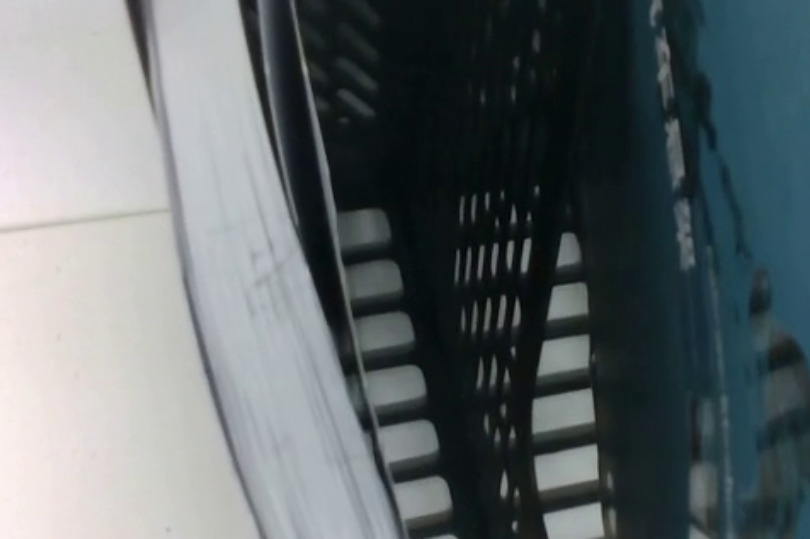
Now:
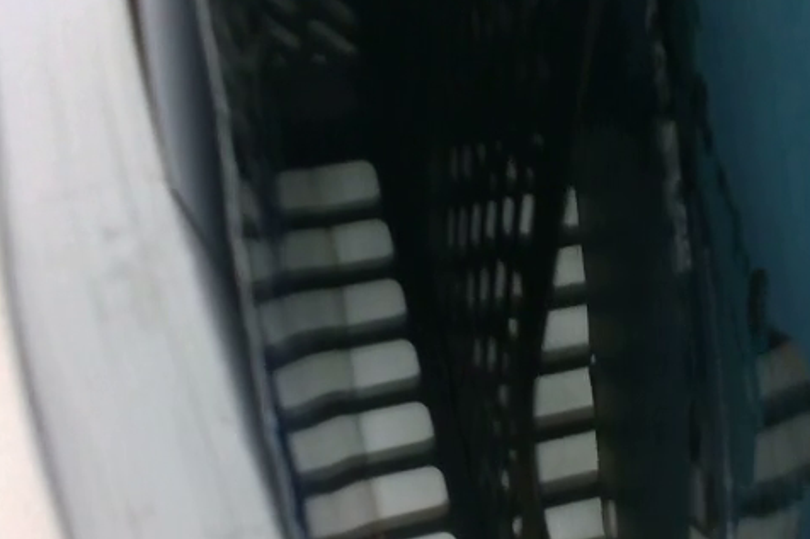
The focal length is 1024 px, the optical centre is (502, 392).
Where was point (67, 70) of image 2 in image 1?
[221, 141]
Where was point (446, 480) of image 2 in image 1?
[450, 488]
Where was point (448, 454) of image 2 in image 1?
[452, 466]
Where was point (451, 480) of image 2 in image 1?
[455, 488]
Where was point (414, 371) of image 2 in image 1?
[421, 393]
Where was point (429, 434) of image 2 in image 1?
[435, 448]
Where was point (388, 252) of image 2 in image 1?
[399, 288]
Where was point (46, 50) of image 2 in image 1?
[207, 126]
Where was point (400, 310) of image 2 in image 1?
[410, 338]
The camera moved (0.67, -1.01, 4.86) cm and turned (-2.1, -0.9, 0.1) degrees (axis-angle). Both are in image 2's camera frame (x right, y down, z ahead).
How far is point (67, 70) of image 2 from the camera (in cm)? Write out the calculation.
Same point in image 1: (221, 141)
Lens distortion: small
With the camera's turn undone = (221, 141) rotated by (2.1, 0.9, -0.1) degrees = (235, 102)
Shift in x = 235 - 67 = 168 px
Pixels from centre = 235 - 502 = -267 px
Depth = (focal length * move right - pixels from centre * move ahead) / shift = (1024 * 0.67 - (-267) * 4.86) / 168 = (686.08 - (-1297.62)) / 168 = 1983.7 / 168 = 11.8 cm
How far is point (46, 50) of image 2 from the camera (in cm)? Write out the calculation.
Same point in image 1: (207, 126)
Lens distortion: small
With the camera's turn undone = (207, 126) rotated by (2.1, 0.9, -0.1) degrees = (221, 87)
Shift in x = 221 - 46 = 175 px
Pixels from centre = 221 - 502 = -281 px
Depth = (focal length * move right - pixels from centre * move ahead) / shift = (1024 * 0.67 - (-281) * 4.86) / 175 = (686.08 - (-1365.66)) / 175 = 2051.74 / 175 = 11.7 cm
